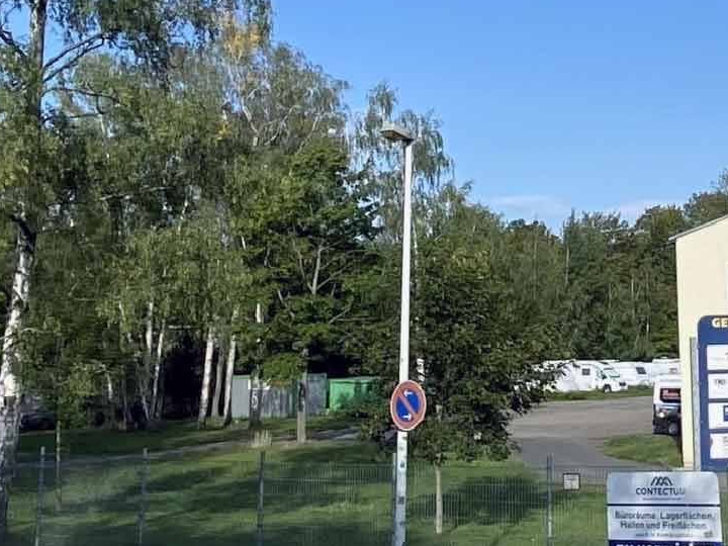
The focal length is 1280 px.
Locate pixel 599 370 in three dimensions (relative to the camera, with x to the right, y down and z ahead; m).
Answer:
(14.37, 6.01, 77.23)

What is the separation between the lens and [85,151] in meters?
21.0

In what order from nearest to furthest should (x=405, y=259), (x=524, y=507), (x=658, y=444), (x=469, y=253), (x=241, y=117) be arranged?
(x=405, y=259) → (x=524, y=507) → (x=469, y=253) → (x=658, y=444) → (x=241, y=117)

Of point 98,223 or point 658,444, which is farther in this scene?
point 658,444

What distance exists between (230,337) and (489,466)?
21.0 metres

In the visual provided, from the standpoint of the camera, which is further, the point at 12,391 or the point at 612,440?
the point at 612,440

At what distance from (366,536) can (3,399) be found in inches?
261

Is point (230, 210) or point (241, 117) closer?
point (230, 210)

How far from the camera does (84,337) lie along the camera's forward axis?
28388mm

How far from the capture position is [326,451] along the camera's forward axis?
42402 mm

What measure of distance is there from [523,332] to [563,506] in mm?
4321

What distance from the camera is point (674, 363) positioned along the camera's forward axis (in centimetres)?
6721

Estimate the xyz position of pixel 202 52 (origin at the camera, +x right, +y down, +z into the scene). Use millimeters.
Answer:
(-2794, -4086, 25051)

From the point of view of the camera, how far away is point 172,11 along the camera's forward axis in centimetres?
2234

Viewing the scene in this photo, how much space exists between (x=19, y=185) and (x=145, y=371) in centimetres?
3646

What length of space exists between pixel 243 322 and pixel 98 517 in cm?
2623

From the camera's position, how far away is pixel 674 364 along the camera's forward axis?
217 feet

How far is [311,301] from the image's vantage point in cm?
4481

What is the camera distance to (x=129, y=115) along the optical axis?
20.9 metres

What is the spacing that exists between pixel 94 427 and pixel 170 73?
39.1m

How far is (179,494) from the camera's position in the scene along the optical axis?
27397 mm

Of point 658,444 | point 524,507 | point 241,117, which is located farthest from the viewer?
point 241,117

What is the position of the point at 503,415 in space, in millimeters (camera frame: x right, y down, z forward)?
(2513, 2538, 22850)
